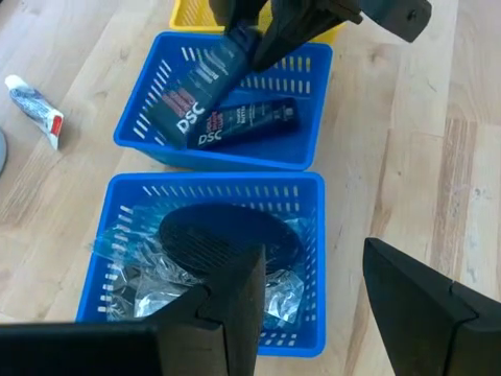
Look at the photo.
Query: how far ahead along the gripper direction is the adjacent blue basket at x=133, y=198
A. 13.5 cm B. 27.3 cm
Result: A
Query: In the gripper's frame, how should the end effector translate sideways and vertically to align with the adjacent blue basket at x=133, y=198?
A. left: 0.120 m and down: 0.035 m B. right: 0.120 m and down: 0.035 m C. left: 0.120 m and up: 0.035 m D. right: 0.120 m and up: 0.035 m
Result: A
